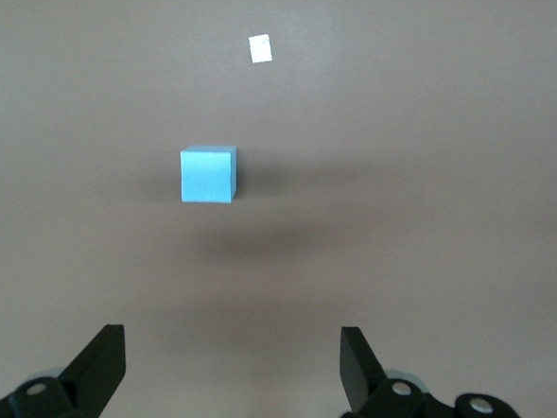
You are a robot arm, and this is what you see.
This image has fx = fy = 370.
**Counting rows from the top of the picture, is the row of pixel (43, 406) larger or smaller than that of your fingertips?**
The row number is larger for pixel (43, 406).

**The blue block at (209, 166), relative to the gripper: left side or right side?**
Left, I think.

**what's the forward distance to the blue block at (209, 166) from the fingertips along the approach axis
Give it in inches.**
Still 11.1 in.

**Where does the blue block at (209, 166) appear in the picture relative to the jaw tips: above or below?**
The blue block at (209, 166) appears above the jaw tips in the picture.

